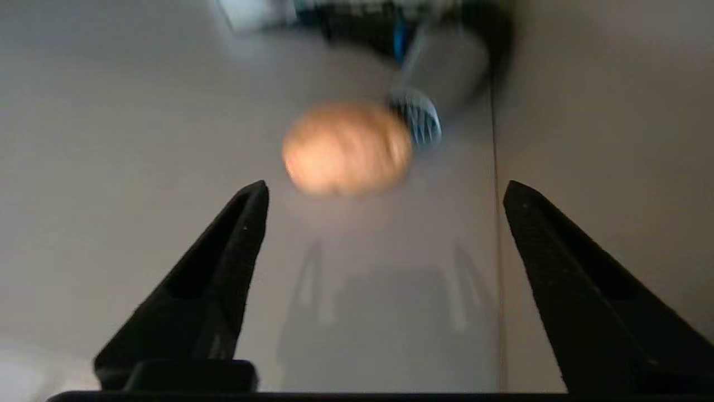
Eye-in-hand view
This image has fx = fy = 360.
the blue grille at <424, 120> observed depth:
0.302 m.
distance camera to the surface at <389, 122>:
0.294 m.
the surface at <386, 133> camera depth:
0.290 m.
camera distance the surface at <451, 134> minus the surface at <145, 287>:
0.098 m.
range the blue grille at <424, 120> to the surface at <390, 185>:
0.060 m.
the surface at <386, 133> distance from the surface at <451, 134>:
0.089 m.
camera depth of the surface at <270, 271>:
0.268 m.
